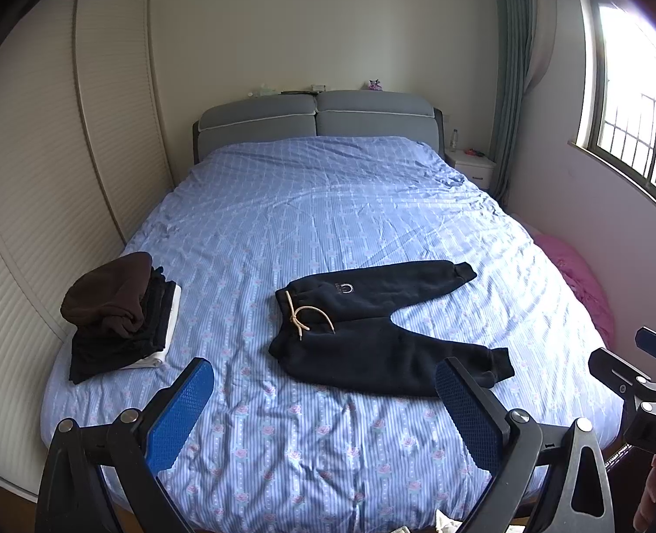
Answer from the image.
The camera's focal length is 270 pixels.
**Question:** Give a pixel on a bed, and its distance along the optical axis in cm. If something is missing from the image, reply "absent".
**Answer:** (x=328, y=467), 37 centimetres

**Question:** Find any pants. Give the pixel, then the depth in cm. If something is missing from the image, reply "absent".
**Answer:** (x=384, y=332), 55 centimetres

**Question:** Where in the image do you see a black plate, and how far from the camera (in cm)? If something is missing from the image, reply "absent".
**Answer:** absent

